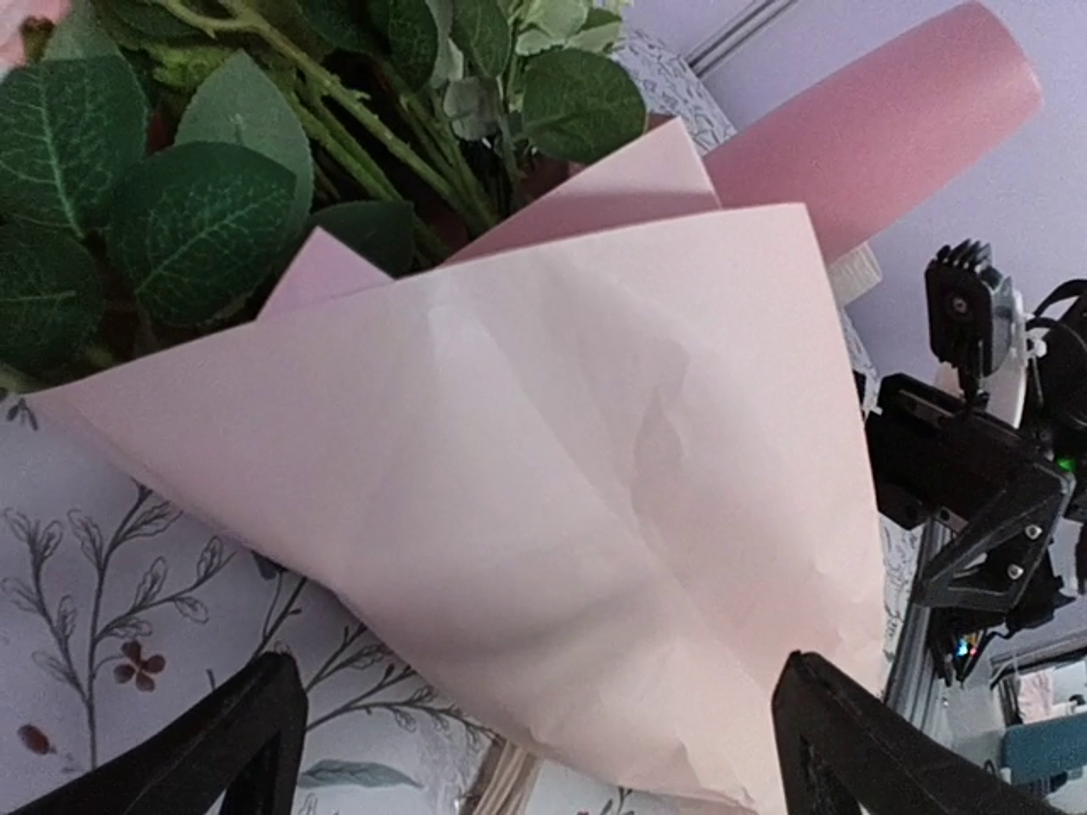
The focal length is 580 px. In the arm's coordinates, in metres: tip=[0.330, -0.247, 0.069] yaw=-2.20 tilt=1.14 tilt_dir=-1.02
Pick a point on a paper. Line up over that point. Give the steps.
Paper: pixel (571, 462)
Where the gripper would land: (471, 695)
Error right in the image: about -0.010 m, after correcting for the viewing angle (in raw pixels, the point is right of the landing spot)
Error up in the image: about 0.036 m
Image right, in the arm's axes = (cos(yaw), sin(yaw)) = (cos(-2.20), sin(-2.20)) = (-0.589, -0.808)
Image up, in the arm's axes = (-sin(yaw), cos(yaw)) = (0.808, -0.589)
Move = error right * image right + error up * image up = -0.010 * (-0.589, -0.808) + 0.036 * (0.808, -0.589) = (0.035, -0.013) m
New position = tip + move = (0.330, -0.247) + (0.035, -0.013) = (0.365, -0.260) m
Distance to move = sqrt(0.035^2 + (-0.013)^2) = 0.037 m
Lined up before the move (within 0.02 m)? 0.037 >= 0.02, so no
